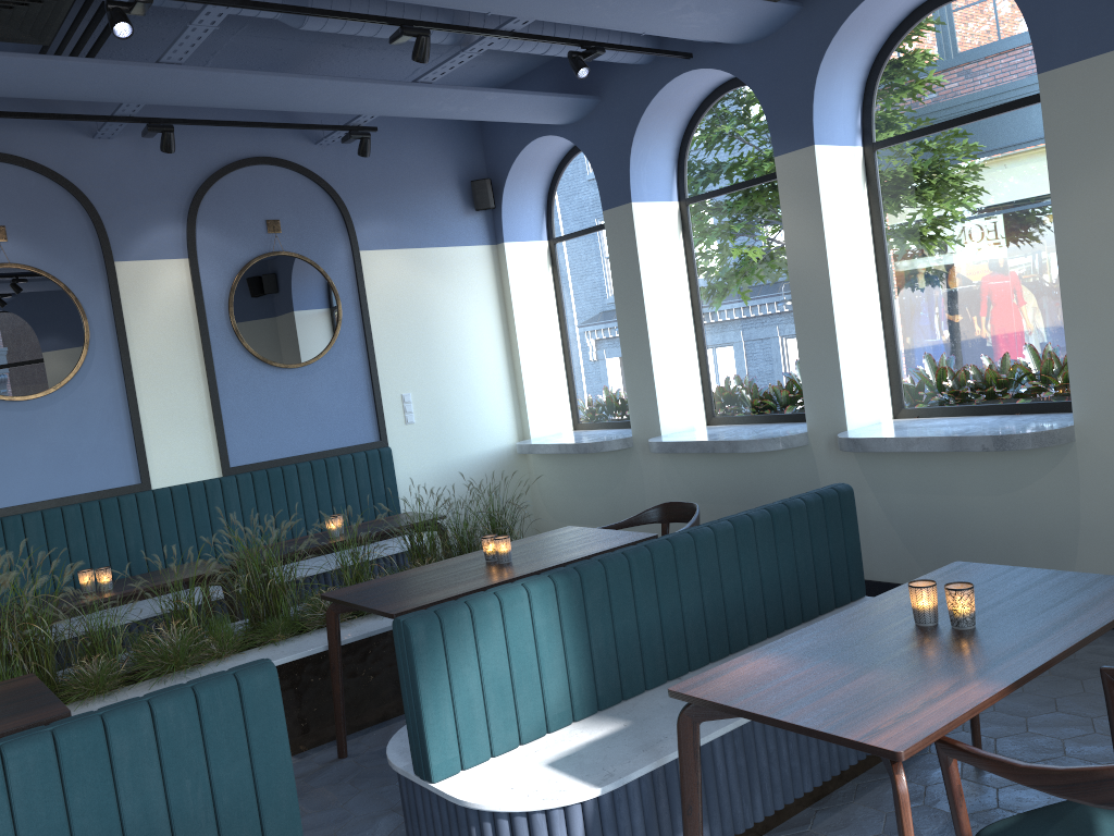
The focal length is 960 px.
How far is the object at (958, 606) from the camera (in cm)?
272.0
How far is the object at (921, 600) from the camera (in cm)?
279.3
